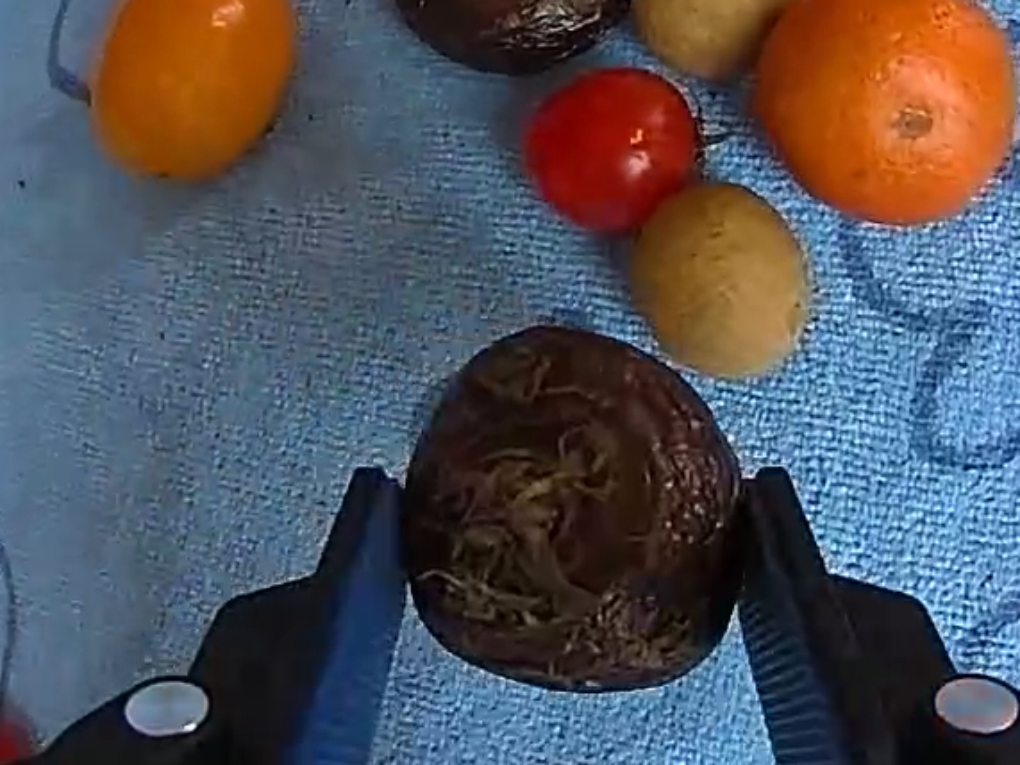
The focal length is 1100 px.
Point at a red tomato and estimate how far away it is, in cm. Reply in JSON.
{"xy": [618, 133], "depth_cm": 16.4}
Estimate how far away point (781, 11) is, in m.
0.166
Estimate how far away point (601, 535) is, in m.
0.110
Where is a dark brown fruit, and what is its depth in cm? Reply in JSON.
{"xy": [568, 488], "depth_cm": 11.2}
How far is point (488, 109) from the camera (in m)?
0.193
